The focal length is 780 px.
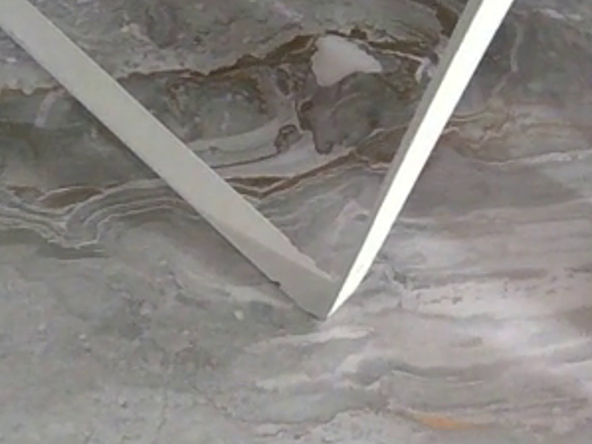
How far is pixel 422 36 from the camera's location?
25.5 centimetres

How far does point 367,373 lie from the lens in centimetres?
20.6

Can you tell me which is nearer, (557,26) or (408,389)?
(408,389)

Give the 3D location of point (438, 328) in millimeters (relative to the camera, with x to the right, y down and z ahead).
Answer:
(38, 29, 214)

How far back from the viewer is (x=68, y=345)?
19.5 centimetres

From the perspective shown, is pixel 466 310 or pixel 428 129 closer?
pixel 428 129

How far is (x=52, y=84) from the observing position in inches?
8.87

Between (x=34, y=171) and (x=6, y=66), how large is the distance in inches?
1.45

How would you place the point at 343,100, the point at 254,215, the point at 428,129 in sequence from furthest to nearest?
1. the point at 343,100
2. the point at 254,215
3. the point at 428,129

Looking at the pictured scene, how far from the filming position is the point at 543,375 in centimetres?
21.4

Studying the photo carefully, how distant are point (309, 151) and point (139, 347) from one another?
0.08 meters

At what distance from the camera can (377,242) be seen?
0.551 ft

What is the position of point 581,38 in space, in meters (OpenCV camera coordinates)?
(0.094, -0.060, 0.265)

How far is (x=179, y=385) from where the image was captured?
0.20m

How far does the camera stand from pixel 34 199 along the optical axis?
0.687ft

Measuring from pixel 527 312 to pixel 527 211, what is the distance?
3.1 cm

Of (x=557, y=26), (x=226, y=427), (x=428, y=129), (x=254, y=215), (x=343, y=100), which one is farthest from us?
(x=557, y=26)

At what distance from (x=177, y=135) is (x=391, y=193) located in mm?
101

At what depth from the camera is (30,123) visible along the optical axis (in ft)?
0.72

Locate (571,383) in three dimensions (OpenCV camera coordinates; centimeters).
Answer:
(7.3, 4.3, 21.4)

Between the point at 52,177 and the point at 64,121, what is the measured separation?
1.8 centimetres

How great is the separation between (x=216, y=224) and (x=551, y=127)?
0.11 metres

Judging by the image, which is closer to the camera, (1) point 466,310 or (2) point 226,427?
(2) point 226,427
